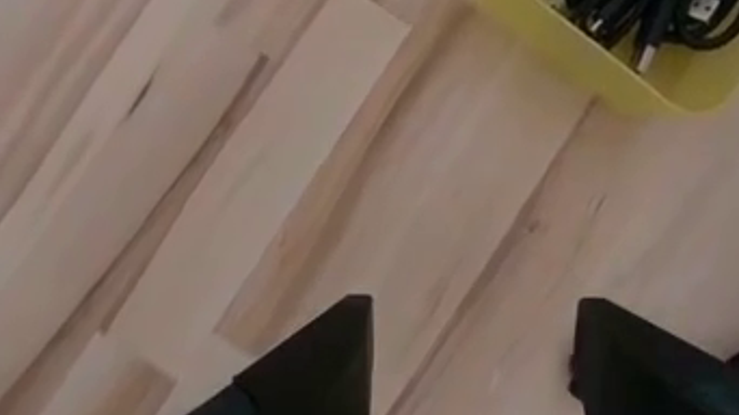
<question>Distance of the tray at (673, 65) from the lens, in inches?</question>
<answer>It's 13.4 in away.</answer>
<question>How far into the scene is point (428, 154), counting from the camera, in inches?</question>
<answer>Estimated at 13.6 in.</answer>
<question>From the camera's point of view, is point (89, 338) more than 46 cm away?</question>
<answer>no</answer>
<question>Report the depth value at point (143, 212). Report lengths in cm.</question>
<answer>35.0 cm.</answer>
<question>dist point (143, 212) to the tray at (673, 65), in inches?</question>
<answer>Straight line: 10.7 in.</answer>
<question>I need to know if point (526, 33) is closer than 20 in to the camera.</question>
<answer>yes</answer>
